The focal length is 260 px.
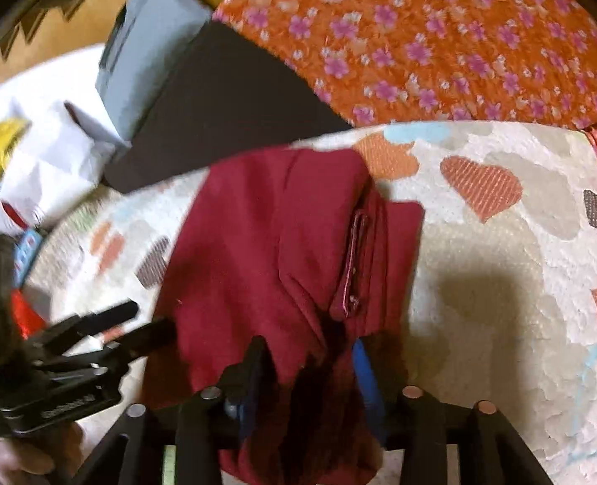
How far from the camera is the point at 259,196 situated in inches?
7.78

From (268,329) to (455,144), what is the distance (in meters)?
0.293

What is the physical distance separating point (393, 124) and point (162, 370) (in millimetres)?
401

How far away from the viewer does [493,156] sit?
223mm

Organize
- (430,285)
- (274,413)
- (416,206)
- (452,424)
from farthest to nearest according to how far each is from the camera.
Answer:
(416,206) → (430,285) → (274,413) → (452,424)

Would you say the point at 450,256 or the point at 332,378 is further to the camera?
the point at 450,256

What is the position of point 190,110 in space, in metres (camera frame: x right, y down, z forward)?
(-0.188, -0.238, 0.381)

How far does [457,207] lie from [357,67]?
23.0 centimetres

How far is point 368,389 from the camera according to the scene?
7.7cm

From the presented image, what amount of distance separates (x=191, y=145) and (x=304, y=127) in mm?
216

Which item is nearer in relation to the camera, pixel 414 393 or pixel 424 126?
pixel 414 393

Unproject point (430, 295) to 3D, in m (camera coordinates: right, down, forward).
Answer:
(0.095, 0.035, 0.165)

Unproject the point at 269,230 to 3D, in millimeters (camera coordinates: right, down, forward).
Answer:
(-19, -8, 174)

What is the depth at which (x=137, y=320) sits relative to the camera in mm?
262

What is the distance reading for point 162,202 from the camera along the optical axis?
16.01 inches

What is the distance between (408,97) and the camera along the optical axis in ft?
0.974

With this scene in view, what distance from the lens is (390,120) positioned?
1.100 ft

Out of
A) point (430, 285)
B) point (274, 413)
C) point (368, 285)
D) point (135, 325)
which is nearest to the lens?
point (274, 413)

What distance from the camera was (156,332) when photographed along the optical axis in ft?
0.464

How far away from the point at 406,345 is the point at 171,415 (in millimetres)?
146

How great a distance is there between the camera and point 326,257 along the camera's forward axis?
139 millimetres

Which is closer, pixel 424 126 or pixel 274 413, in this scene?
pixel 274 413

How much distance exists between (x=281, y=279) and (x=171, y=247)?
0.237 metres
